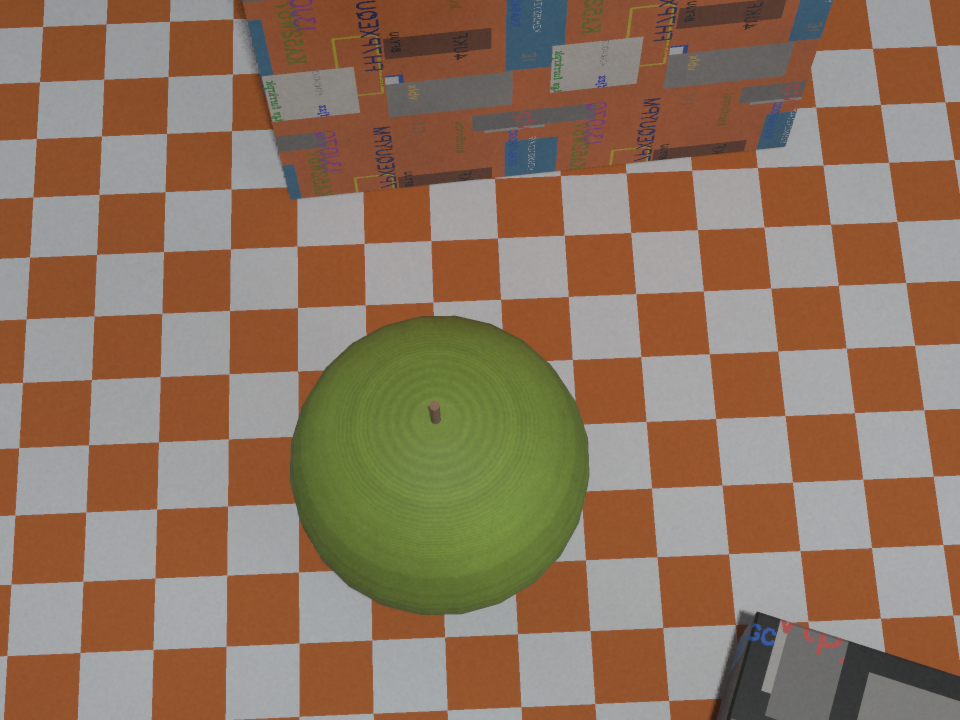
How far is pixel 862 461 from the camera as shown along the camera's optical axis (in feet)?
1.639

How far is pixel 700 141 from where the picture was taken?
526mm

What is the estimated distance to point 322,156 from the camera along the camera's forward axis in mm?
507

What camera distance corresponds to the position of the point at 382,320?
1.695 feet

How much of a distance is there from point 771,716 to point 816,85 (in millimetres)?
207

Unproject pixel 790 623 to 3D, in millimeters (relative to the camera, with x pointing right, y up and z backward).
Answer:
(79, -67, -447)

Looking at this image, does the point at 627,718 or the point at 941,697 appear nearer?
the point at 941,697

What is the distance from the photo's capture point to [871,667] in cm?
44.3

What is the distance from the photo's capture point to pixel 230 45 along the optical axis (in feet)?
1.808

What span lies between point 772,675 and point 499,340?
0.110 m

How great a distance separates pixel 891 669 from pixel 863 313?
119mm

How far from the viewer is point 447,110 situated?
0.491 metres

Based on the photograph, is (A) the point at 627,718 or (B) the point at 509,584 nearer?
(B) the point at 509,584

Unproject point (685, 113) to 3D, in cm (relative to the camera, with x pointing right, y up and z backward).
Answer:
(6.0, 7.2, -50.9)

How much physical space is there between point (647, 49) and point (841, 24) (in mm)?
108

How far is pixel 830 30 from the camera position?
1.809 ft

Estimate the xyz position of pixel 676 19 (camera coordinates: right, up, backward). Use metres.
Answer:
(0.052, 0.090, -0.460)

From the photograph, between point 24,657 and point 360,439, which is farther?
point 24,657

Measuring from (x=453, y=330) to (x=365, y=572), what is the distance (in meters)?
0.065

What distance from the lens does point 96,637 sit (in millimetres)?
483

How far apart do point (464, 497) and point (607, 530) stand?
0.080 m
